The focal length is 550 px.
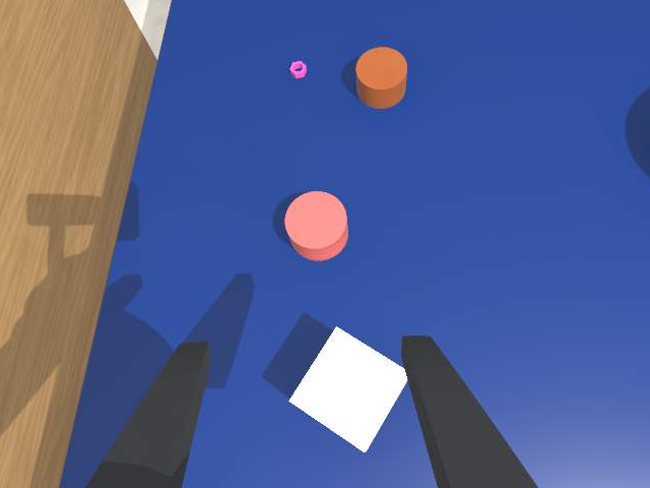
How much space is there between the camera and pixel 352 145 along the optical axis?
350 mm

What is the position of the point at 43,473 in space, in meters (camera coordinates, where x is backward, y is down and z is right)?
(-0.873, 0.363, -0.446)

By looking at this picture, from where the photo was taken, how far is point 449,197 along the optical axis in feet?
1.091

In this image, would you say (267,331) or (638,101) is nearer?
(267,331)

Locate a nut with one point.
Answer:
(297, 66)

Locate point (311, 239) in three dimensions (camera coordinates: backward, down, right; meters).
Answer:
(-0.308, -0.003, -0.008)

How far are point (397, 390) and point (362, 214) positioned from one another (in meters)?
0.117

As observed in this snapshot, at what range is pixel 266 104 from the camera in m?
0.367

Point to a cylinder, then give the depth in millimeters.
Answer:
(317, 226), 310 millimeters

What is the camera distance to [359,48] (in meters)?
0.377

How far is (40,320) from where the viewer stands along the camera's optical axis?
33.27 inches

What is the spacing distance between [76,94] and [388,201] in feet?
2.502

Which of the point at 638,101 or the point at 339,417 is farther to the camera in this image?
the point at 638,101

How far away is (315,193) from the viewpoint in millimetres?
317

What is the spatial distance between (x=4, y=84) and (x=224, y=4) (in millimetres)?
496

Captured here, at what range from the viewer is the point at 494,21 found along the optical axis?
0.375m

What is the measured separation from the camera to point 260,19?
39.2cm

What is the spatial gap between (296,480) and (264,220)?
0.148 m

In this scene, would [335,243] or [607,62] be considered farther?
[607,62]

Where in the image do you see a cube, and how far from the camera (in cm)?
(350, 388), 25.8 cm
